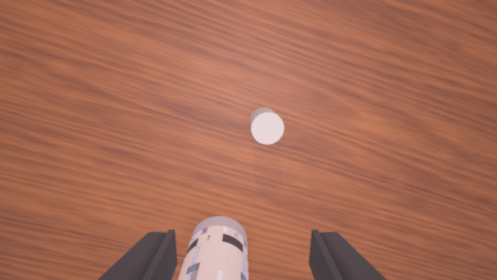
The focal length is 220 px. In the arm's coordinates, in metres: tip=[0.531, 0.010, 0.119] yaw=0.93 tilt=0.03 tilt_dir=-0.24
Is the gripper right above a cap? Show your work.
Cap: at (266, 126)
Spot straight below the gripper: (242, 143)
Error right in the image ≈ 0.017 m
Error up in the image ≈ 0.022 m
Image right, in the arm's axes = (cos(yaw), sin(yaw)) = (cos(0.93), sin(0.93)) = (0.598, 0.802)
Image up, in the arm's axes = (-sin(yaw), cos(yaw)) = (-0.802, 0.598)
Move = error right × image right + error up × image up = 0.017 × (0.598, 0.802) + 0.022 × (-0.802, 0.598) = (-0.007, 0.027) m
New position = tip + move = (0.531, 0.010) + (-0.007, 0.027) = (0.524, 0.037) m
Distance to move = √((-0.007)² + 0.027²) = 0.028 m
Lined up (within 0.02 m)? 0.028 ≥ 0.02, so no
